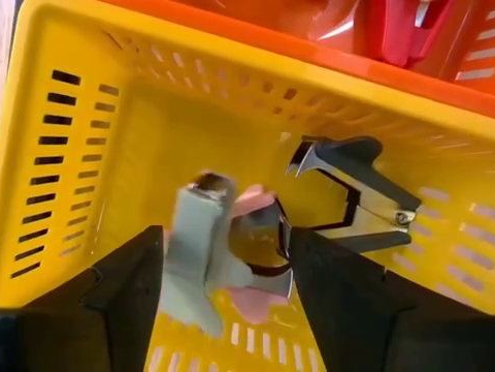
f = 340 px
Treated as a south-up map, would the grey-and-pink staple remover located at (217, 253) lie to the south of the black staple remover located at (356, 191)? Answer: No.
If a text caption were centered exactly between the grey-and-pink staple remover located at (217, 253) and the black staple remover located at (356, 191), on which side of the caption would the black staple remover located at (356, 191) be: left or right? Answer: Right.
To place a cup beside the grey-and-pink staple remover located at (217, 253) on the side away from the black staple remover located at (356, 191), should it go left or right of the grey-and-pink staple remover located at (217, 253) in the image? Answer: Left.
After applying np.flipud to the image, which would appear lower, the black staple remover located at (356, 191) or the grey-and-pink staple remover located at (217, 253)? Answer: The black staple remover.
